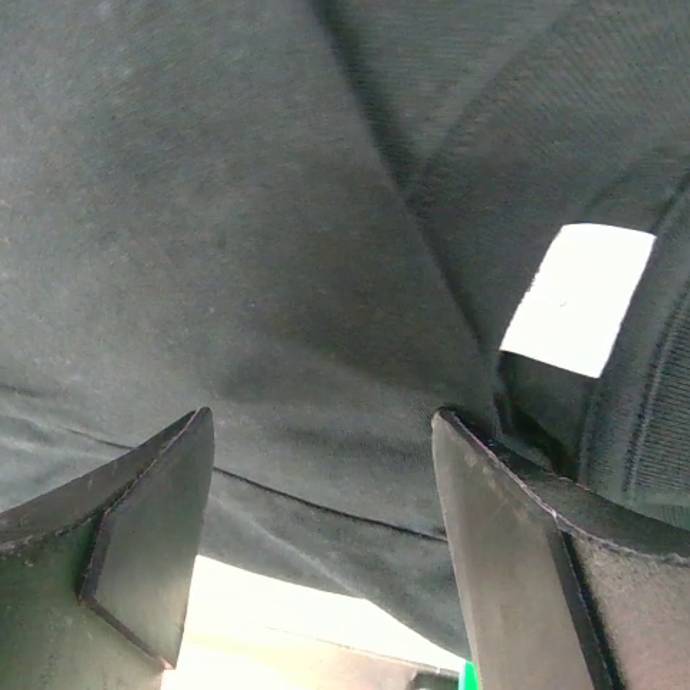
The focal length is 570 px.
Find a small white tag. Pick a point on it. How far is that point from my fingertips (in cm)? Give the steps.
Where the fingertips would meet: at (322, 422), depth ≈ 14.9 cm
Small white tag: at (569, 315), depth ≈ 11.2 cm
Forward = object depth - fingertip depth = 11.2 - 14.9 = -3.7 cm
Right of the fingertips ≈ 5.0 cm
Down from the fingertips ≈ -2.6 cm
Distance = sqrt(forward^2 + right^2 + down^2) = sqrt((-3.7)^2 + 5.0^2 + (-2.6)^2) = 6.7 cm
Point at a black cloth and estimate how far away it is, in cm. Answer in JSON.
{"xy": [279, 214], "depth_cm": 11.3}
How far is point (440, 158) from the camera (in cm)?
9.9
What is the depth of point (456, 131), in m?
0.096
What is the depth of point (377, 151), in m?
0.101
